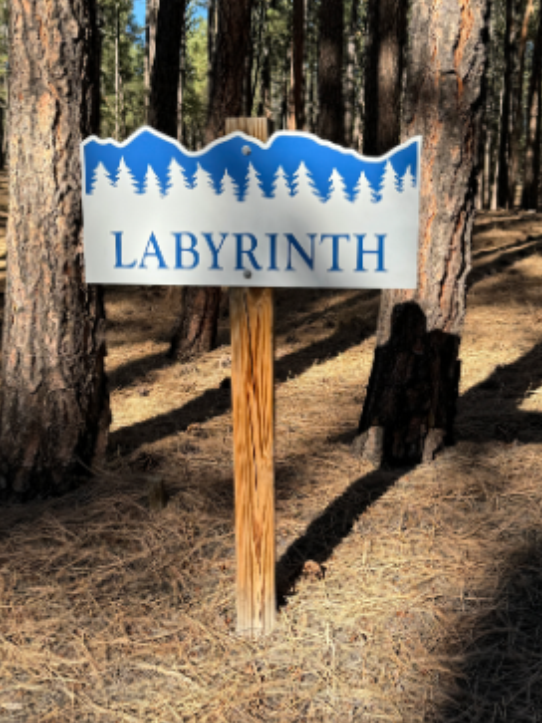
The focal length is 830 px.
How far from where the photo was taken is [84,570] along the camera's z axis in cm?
328

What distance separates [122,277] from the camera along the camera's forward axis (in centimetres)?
275

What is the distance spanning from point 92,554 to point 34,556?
236mm

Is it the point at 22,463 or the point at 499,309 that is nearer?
the point at 22,463

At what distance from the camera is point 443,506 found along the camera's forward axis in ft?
11.8

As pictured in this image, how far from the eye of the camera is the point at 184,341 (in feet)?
20.2

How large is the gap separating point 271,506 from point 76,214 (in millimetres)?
1737

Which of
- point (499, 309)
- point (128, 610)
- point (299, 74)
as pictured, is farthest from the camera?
point (299, 74)

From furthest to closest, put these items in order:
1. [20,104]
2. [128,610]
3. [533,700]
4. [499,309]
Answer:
[499,309] > [20,104] > [128,610] > [533,700]

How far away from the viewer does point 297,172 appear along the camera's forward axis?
101 inches

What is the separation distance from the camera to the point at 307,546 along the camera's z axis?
340 cm

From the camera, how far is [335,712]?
8.49 feet

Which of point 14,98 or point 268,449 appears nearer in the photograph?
point 268,449

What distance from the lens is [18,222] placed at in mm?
3744

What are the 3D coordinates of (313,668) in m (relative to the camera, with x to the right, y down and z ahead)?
(0.14, 1.02, 2.76)

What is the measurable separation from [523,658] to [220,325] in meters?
4.72

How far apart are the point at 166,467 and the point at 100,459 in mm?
325

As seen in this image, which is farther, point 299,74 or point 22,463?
point 299,74

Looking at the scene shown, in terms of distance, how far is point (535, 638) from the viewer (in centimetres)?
283

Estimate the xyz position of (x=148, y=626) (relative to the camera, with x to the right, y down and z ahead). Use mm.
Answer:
(-440, 952, 2987)

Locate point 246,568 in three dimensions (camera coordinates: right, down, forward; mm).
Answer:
(-86, 714, 2860)

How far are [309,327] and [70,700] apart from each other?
193 inches

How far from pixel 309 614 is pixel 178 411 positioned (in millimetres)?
2236
